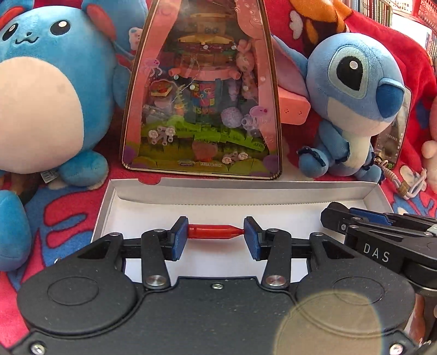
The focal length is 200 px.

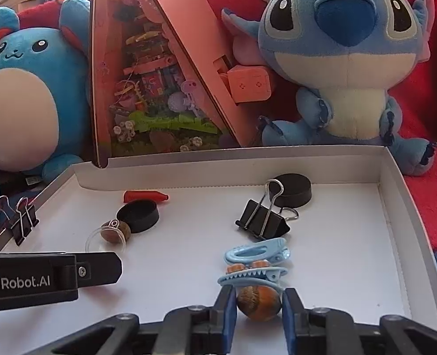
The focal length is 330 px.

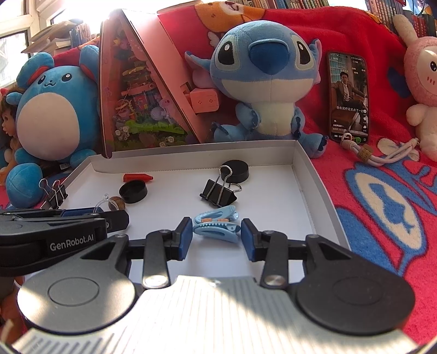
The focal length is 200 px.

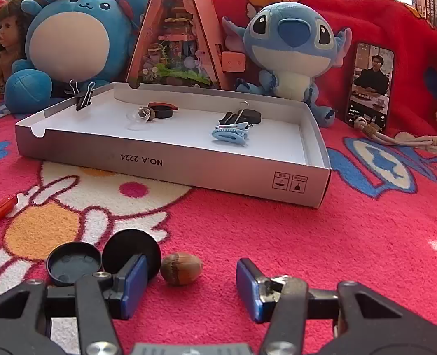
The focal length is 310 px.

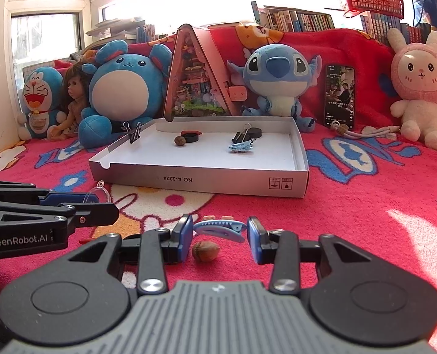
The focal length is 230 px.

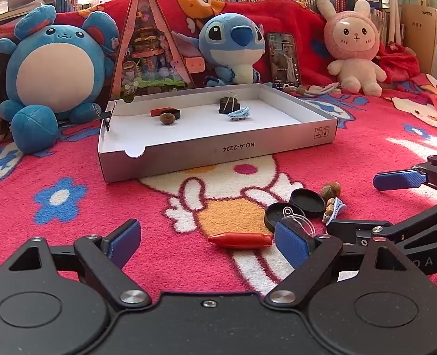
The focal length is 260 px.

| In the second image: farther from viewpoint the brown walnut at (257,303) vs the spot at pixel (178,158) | The spot at pixel (178,158) |
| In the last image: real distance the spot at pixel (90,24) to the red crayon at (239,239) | 47.3 centimetres |
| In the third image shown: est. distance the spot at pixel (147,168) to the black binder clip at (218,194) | 11.7 centimetres |
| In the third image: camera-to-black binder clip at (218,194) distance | 19.9 centimetres |
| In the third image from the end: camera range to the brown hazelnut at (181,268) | 15.8 centimetres |
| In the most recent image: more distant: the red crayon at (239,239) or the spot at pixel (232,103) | The spot at pixel (232,103) |
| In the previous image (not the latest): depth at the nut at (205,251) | 18.2 centimetres |
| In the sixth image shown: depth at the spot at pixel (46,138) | 30.6 centimetres |
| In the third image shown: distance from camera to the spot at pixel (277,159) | 24.0 centimetres |
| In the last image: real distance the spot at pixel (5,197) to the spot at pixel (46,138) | 12.1 centimetres |
